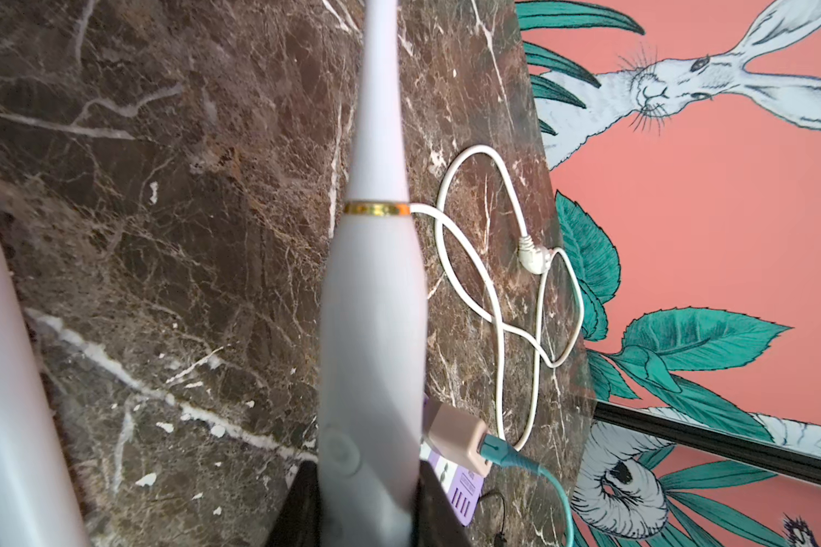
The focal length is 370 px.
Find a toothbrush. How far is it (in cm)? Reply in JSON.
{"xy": [373, 298], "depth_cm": 7.0}
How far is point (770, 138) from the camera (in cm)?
42.1
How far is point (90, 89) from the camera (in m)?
0.152
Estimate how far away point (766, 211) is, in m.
0.467
